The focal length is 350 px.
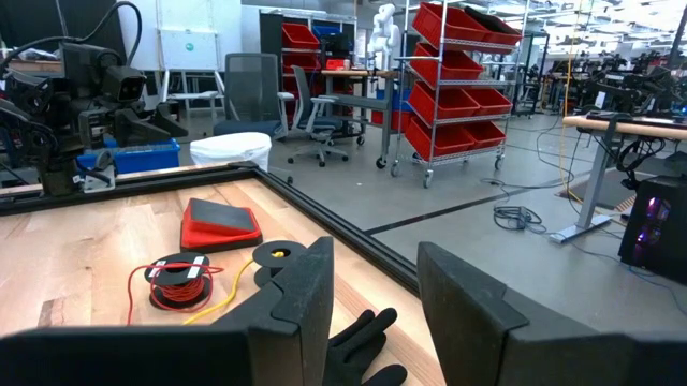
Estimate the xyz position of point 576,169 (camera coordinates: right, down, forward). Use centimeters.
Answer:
(245.2, -26.5, 364.8)

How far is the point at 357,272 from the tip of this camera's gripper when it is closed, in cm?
35.4

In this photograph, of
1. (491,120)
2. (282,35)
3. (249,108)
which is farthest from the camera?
(282,35)

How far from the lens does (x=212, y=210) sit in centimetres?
53.2

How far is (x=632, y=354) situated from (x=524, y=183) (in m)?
3.587

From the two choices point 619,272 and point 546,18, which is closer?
point 619,272

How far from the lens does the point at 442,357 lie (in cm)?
8.5

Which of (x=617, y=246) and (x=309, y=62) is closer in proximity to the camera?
(x=617, y=246)

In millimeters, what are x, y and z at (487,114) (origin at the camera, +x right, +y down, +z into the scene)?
(1391, -788, 3376)

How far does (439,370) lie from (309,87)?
4.149m

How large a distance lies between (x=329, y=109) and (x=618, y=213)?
286.0 cm

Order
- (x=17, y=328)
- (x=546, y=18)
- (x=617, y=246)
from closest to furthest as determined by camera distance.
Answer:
(x=17, y=328) → (x=617, y=246) → (x=546, y=18)

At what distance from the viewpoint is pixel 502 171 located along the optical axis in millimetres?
3613

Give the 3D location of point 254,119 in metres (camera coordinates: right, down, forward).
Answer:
(-0.784, -0.656, 3.021)

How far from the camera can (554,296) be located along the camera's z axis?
5.445 ft

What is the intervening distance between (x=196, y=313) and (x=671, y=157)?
2.455 metres

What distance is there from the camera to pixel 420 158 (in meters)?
3.400

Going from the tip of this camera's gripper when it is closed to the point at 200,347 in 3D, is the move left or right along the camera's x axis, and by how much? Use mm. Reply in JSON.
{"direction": "left", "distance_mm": 25}

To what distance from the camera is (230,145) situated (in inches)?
72.15

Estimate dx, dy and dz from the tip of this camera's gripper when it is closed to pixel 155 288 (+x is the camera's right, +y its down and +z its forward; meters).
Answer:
(-0.229, 0.090, 0.288)

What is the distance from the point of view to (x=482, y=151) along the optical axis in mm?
3488

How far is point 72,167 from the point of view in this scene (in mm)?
638

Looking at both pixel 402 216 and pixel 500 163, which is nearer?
pixel 402 216

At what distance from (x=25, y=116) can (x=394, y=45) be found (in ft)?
10.593

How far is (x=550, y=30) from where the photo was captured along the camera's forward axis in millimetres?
5182

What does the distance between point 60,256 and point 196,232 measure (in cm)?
18.6

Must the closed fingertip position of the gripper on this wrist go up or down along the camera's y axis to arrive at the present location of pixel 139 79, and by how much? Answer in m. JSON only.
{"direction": "up", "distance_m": 0.207}
